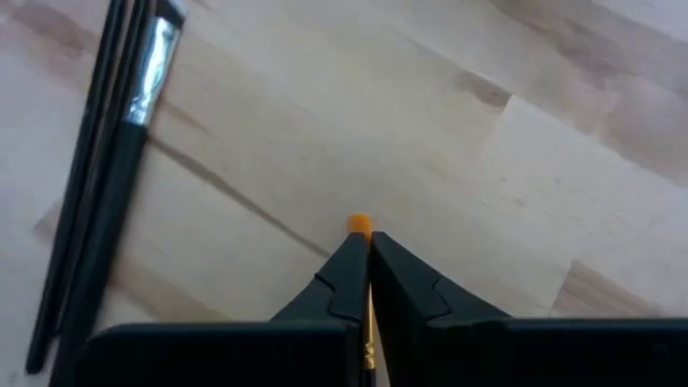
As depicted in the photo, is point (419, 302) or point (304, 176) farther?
point (304, 176)

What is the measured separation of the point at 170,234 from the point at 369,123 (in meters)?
0.077

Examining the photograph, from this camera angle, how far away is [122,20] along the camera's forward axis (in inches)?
5.07

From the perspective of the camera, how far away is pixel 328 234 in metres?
0.115

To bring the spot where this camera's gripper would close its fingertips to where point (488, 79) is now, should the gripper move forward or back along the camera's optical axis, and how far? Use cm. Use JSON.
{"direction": "forward", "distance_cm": 2.1}

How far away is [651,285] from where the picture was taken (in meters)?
0.114

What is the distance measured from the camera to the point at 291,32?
0.133 metres

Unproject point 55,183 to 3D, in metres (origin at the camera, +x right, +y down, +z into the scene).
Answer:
(-0.096, -0.002, 0.116)

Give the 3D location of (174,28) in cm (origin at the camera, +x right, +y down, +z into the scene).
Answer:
(-6.2, -6.0, 12.9)

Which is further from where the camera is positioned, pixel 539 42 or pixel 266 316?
pixel 539 42

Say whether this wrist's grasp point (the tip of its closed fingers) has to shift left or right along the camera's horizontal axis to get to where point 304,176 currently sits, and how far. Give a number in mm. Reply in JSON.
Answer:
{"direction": "left", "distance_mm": 23}

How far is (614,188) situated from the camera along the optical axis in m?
0.122

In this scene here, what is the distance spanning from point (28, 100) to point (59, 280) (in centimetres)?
6.6

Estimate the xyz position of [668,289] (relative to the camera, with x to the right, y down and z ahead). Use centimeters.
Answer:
(10.7, 3.3, 11.4)

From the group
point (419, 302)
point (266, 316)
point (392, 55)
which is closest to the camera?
point (419, 302)

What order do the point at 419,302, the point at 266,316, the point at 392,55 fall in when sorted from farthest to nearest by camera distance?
the point at 392,55
the point at 266,316
the point at 419,302

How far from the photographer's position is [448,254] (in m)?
0.115

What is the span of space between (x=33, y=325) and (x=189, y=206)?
57 millimetres

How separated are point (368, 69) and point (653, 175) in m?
0.109

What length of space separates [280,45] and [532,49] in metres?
0.097

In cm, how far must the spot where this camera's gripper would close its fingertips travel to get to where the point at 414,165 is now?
3.3

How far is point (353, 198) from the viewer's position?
0.118 m

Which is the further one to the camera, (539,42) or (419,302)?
(539,42)

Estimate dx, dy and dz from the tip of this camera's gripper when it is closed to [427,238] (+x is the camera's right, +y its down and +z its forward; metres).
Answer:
(0.018, -0.003, 0.007)

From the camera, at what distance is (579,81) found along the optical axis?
0.131m

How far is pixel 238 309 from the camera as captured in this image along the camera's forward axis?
10.9 centimetres
